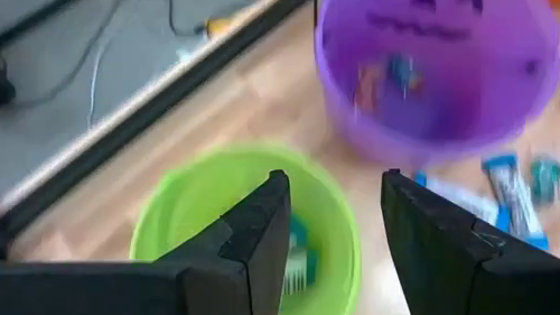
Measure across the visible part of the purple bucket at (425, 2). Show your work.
True span ~ 17.9 cm
Opposite edges: (318, 71), (557, 24)
Span in pixels = sqrt((557 - 318)**2 + (71 - 24)**2) = 244 px
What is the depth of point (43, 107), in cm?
129.5
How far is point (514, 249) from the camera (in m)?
0.062
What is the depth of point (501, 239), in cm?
6.5
